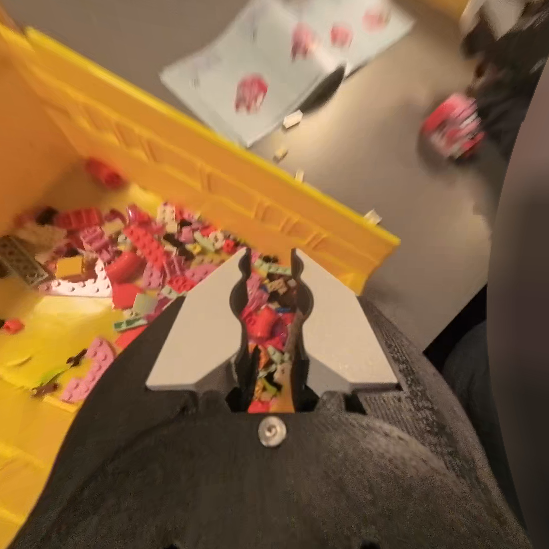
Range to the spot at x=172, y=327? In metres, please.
Roughly 0.080 metres.
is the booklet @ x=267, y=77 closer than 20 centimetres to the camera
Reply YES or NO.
NO.
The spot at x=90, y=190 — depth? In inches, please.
Roughly 8.2 inches.
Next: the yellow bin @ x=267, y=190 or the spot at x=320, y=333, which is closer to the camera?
The spot at x=320, y=333.
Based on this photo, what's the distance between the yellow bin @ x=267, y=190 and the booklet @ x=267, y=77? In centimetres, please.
Roughly 21.9 centimetres.
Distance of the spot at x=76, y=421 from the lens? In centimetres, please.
Roughly 5.5 centimetres.
